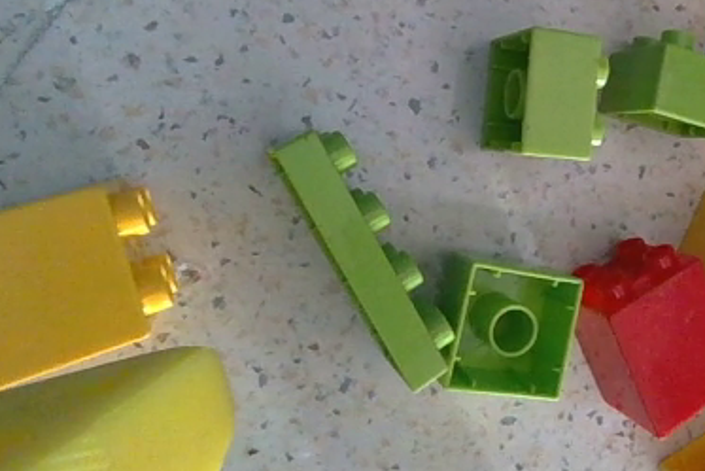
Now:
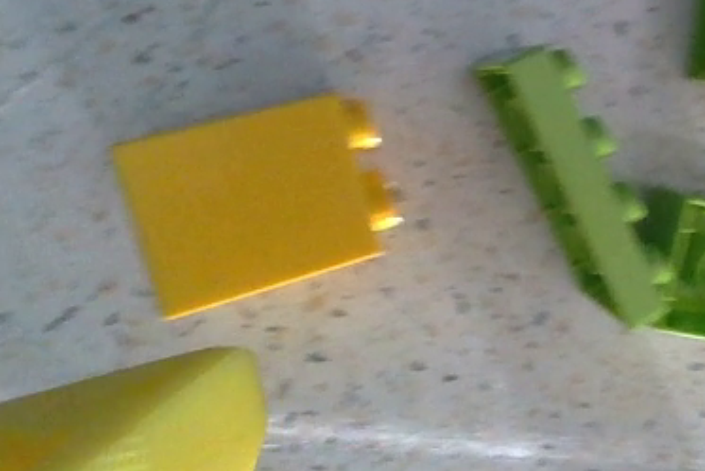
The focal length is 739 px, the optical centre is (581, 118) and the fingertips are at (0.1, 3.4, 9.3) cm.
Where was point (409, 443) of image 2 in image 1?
out of view
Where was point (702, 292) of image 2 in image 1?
[493, 350]
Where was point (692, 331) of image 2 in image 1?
[487, 388]
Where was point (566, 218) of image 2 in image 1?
[351, 289]
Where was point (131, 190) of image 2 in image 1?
out of view
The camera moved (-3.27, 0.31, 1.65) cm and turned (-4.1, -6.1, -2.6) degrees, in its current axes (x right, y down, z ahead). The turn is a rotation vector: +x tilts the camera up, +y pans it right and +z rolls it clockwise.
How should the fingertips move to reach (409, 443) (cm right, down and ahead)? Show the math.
Same point in image 1: out of view, so can't triangulate
Depth ≈ 17.3 cm
Right of the camera = (x - centre x) * depth / focal length = (409 - 581) * 17.3 / 739 = -4.0 cm
Down from the camera = (y - centre y) * depth / focal length = (443 - 118) * 17.3 / 739 = 7.6 cm
From the fingertips = (right, down, depth) - fingertips = (-4.0, 7.6, 17.3) - (0.1, 3.4, 9.3) = (-4.1, 4.2, 8.0) cm
Would closing now pinch that exact spot? no
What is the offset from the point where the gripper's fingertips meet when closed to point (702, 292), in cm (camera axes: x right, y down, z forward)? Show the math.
Same point in image 1: (493, 350)
Lens distortion: small
Without the rotation = (493, 350) rotated by (4.1, 6.1, 2.6) degrees = (564, 289)
Disparity in x = 564 - 702 = -138 px
Pixels from centre = 564 - 581 = -17 px
Depth = (focal length * move right - pixels from centre * move ahead) / disparity = (739 * (-3.27) - (-17) * 1.65) / (-138) = (-2416.53 - (-28.05)) / (-138) = -2388.48 / (-138) = 17.3 cm
Right of the camera = (x - centre x) * depth / focal length = (702 - 581) * 17.3 / 739 = 2.8 cm
Down from the camera = (y - centre y) * depth / focal length = (292 - 118) * 17.3 / 739 = 4.1 cm
From the fingertips = (right, down, depth) - fingertips = (2.8, 4.1, 17.3) - (0.1, 3.4, 9.3) = (2.7, 0.7, 8.0) cm
Would closing now pinch that exact spot? no
